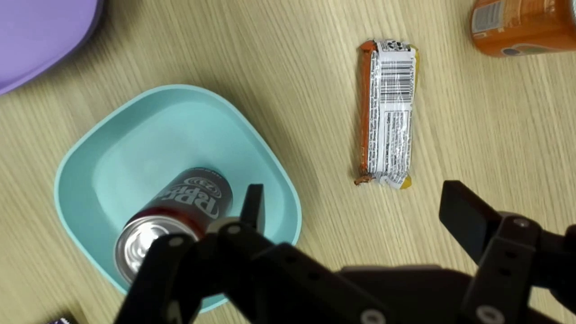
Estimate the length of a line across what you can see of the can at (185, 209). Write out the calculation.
True size ≈ 10.8 cm
Edge pixels: (118, 270), (223, 177)
Size in the image = √((223 - 118)² + (270 - 177)²) = 140 px
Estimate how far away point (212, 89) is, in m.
0.28
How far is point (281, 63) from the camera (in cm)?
27.8
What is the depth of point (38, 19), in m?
0.27
